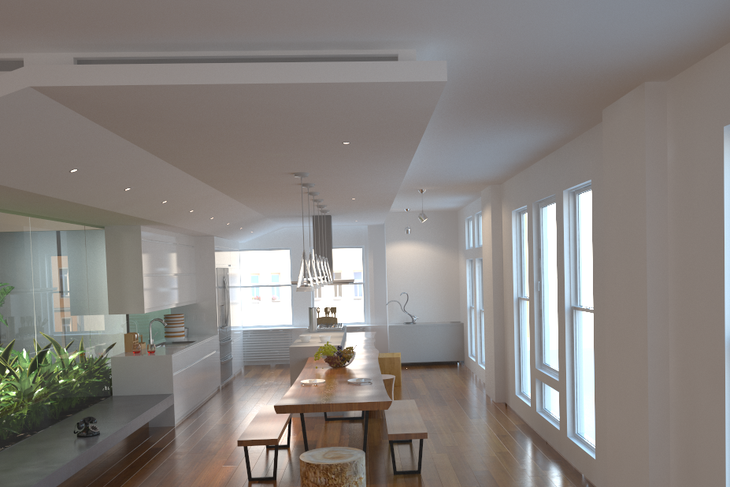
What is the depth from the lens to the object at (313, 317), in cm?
1007.2
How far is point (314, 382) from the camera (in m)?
6.252
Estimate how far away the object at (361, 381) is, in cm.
623.8
